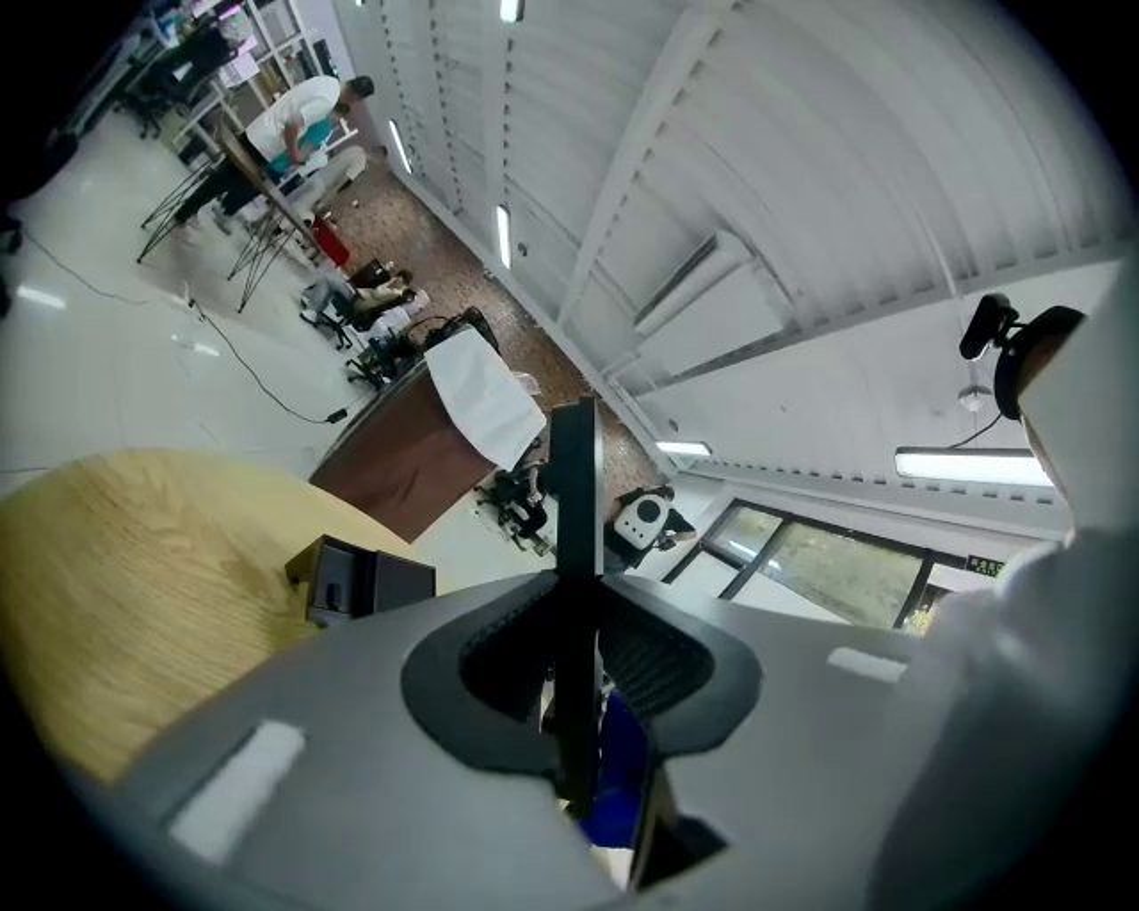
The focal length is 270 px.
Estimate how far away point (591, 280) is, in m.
3.026
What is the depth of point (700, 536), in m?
3.475
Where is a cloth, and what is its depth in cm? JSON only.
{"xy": [488, 403], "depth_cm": 76.8}
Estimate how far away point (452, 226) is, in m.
3.715
